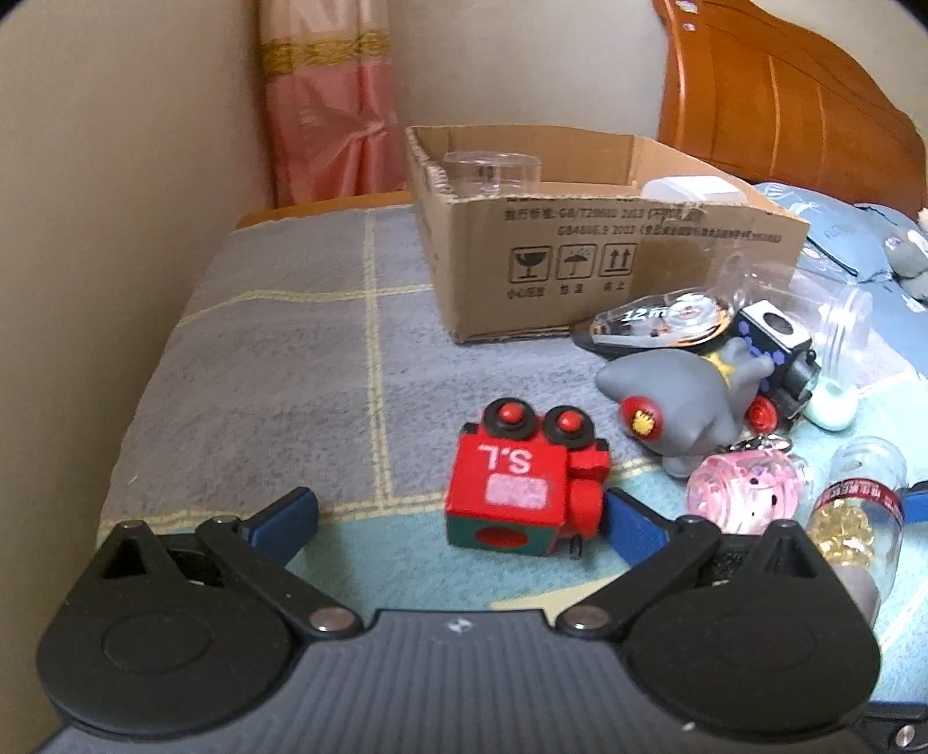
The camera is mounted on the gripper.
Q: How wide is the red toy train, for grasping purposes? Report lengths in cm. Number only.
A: 4.8
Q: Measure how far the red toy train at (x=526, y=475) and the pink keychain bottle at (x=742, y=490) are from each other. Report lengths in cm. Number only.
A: 7.6
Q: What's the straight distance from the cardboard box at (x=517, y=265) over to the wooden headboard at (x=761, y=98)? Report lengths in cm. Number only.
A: 120.1
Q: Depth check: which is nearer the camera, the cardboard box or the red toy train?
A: red toy train
